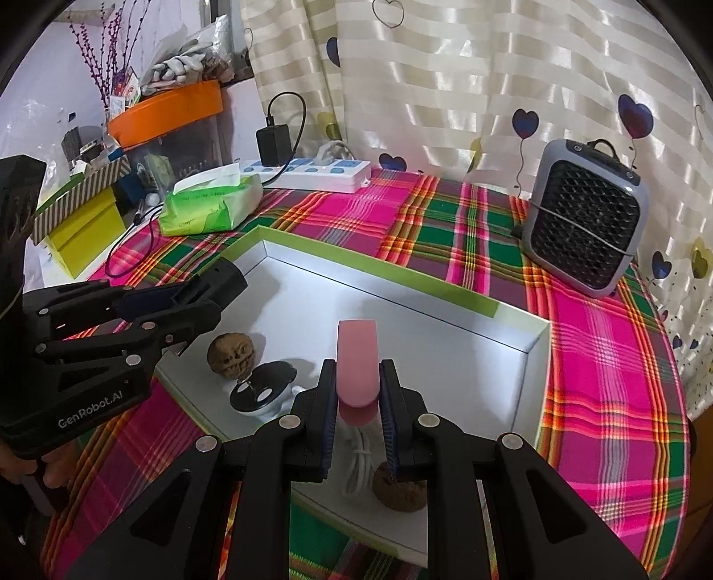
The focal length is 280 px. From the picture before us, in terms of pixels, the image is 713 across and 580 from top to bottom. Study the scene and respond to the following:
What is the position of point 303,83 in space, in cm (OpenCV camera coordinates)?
(-8.3, -34.6, 33.4)

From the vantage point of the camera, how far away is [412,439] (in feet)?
0.237

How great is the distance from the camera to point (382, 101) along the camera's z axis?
322 millimetres

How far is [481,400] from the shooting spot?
0.144m

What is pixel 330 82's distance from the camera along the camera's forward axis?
0.337 meters

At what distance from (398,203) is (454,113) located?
16.8 centimetres

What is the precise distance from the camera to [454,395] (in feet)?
0.488

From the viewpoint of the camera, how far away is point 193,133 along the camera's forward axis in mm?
401

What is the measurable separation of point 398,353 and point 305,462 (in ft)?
0.378

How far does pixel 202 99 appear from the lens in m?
0.353

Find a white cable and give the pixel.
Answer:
(361, 464)

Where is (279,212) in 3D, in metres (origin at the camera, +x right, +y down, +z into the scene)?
(-0.095, -0.108, 0.321)

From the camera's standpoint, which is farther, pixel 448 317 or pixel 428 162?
pixel 428 162

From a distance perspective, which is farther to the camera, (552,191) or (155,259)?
(155,259)

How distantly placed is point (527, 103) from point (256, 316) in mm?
402

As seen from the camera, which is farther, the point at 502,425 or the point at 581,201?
the point at 581,201

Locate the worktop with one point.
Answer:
[593, 357]

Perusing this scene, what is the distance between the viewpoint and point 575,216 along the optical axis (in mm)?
174

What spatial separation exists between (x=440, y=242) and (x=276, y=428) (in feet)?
0.780
